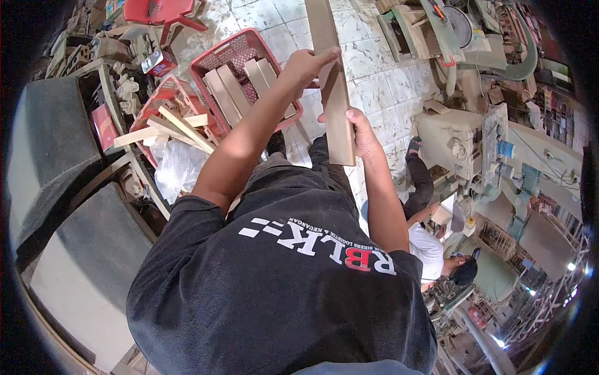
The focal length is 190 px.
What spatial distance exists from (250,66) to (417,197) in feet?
4.640

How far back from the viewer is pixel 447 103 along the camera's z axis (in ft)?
4.699

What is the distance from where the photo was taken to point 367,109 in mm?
1342

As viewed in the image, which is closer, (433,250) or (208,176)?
(208,176)

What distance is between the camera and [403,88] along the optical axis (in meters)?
1.322

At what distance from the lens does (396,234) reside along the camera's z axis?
38.7 centimetres

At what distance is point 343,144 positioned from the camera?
369 millimetres

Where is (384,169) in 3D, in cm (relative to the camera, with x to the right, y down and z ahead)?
(18.2, -4.7, 39.7)

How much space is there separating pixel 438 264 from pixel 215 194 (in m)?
1.253

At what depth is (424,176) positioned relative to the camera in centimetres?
128.8

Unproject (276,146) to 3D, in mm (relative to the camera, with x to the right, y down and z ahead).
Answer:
(-182, -318, 1338)

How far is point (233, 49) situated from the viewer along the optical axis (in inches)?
34.60

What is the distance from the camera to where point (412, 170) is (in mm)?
1408

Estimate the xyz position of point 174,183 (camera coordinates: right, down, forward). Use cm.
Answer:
(-49.1, -3.0, 62.1)

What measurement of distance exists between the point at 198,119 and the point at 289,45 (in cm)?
88.2

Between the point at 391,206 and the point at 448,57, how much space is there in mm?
1126

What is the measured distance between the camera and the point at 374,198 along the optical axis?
409 mm

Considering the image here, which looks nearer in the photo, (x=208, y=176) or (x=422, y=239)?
(x=208, y=176)

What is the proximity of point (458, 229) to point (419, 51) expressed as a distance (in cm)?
150.9

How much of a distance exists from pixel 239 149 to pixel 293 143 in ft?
3.527
